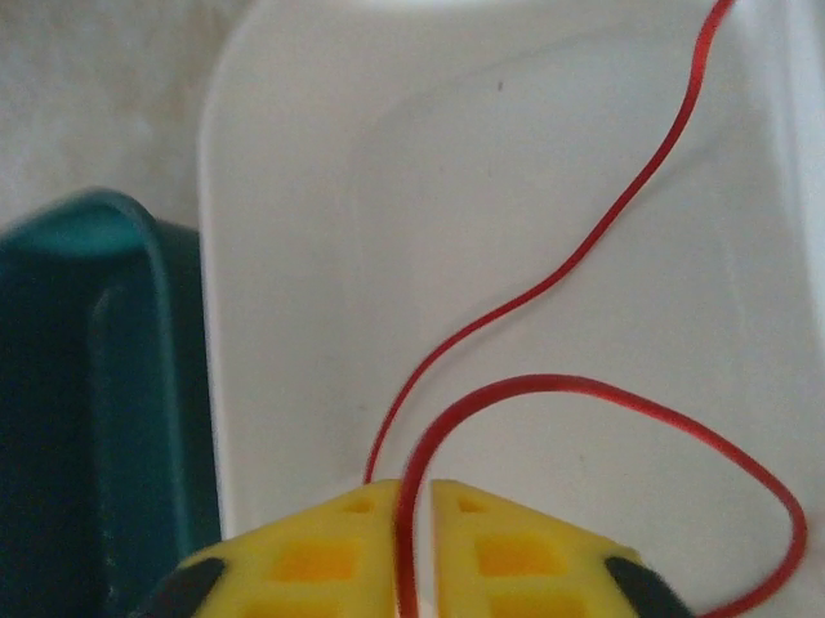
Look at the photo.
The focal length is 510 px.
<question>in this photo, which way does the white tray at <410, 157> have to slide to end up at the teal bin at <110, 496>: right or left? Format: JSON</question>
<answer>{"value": "left"}</answer>
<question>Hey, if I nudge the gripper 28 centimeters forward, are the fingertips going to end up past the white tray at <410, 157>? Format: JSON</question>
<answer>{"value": true}</answer>
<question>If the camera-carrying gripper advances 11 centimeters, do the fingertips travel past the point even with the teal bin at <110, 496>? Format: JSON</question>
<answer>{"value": false}</answer>
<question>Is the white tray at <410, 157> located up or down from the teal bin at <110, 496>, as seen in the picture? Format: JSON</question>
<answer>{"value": "up"}</answer>
